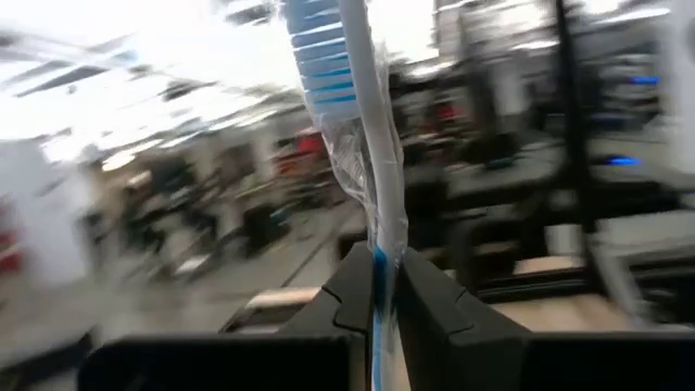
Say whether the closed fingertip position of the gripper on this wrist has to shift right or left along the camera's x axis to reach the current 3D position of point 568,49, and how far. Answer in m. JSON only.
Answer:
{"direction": "right", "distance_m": 0.327}

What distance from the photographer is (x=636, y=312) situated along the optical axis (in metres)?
0.507

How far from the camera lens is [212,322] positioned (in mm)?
2842

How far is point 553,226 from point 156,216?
4.487 m

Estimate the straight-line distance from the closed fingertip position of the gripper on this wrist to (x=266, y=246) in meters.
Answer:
4.712

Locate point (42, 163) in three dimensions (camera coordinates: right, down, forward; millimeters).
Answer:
(-3551, -407, 4015)

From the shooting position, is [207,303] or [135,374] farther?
[207,303]

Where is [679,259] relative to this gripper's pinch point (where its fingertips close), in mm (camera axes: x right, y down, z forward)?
(566, 87, 501)

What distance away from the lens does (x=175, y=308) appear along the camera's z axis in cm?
332.5

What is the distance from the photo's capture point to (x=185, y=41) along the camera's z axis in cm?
420.0

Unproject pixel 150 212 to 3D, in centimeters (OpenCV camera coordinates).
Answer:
(-245.3, 16.6, 428.4)

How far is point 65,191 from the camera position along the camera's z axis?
4121 millimetres

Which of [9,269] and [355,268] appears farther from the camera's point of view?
[9,269]

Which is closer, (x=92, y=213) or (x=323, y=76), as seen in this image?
(x=323, y=76)

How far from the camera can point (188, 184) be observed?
14.441 feet

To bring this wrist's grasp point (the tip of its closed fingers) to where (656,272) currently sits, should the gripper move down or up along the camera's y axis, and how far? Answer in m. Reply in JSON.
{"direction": "down", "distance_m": 0.105}

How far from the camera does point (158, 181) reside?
426.5 centimetres

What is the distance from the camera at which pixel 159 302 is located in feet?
11.798

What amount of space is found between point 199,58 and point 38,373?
11.434ft

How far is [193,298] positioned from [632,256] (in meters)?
3.617

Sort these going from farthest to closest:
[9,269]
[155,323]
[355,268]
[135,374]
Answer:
[9,269] → [155,323] → [355,268] → [135,374]

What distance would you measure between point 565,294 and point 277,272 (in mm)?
3313

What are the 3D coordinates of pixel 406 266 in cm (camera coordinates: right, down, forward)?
(1.4, 1.7, 8.9)

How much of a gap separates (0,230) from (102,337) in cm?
211.3

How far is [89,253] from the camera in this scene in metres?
4.233

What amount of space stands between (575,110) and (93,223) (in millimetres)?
5072

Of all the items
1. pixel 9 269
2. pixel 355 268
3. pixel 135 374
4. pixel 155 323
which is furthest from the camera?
pixel 9 269
